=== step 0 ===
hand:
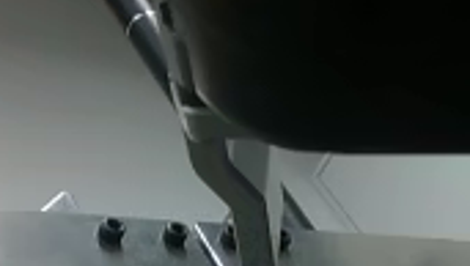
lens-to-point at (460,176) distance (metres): 1.71
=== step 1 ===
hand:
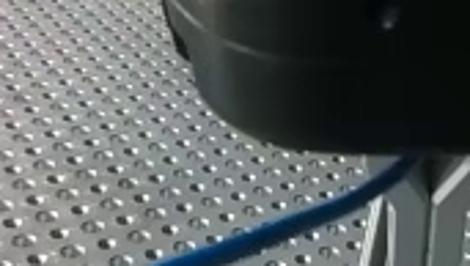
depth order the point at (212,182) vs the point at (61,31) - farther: point at (61,31)
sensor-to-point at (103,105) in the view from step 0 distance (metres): 1.94
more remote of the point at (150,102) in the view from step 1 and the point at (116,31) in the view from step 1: point at (116,31) in the view from step 1
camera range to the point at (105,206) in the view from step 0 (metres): 1.61
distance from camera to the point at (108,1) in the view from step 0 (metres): 0.66
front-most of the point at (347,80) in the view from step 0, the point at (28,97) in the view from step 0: point at (347,80) in the view from step 0
